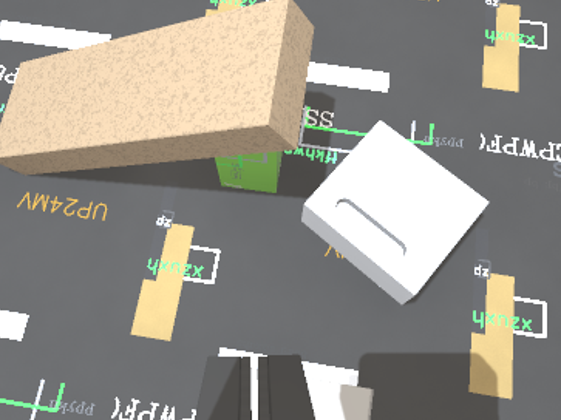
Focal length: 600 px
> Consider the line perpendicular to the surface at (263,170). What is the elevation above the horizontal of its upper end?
Roughly 0°.
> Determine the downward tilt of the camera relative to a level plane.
Roughly 73°.
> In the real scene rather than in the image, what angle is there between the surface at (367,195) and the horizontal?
Roughly 0°.
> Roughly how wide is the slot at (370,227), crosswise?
Roughly 1 centimeter.
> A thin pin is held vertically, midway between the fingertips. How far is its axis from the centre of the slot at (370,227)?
Roughly 10 centimeters.
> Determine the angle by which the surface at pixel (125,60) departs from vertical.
Roughly 60°.
